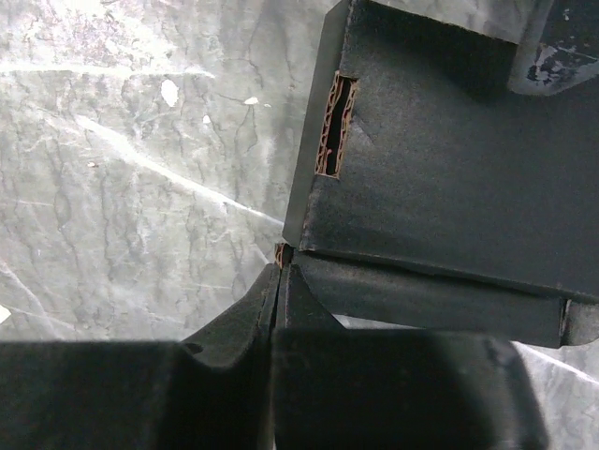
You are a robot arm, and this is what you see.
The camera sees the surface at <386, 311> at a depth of 15.7cm.
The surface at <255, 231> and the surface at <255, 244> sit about 0.5cm from each other.
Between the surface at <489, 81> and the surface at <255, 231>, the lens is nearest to the surface at <489, 81>.
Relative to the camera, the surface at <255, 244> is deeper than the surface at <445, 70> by 3.3cm.
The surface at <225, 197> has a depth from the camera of 15.3cm.
